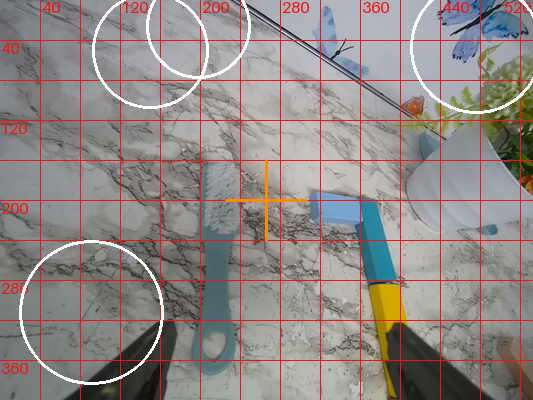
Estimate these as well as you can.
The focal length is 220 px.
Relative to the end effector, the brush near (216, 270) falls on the left.
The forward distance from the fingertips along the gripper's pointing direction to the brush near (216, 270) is 80 millimeters.
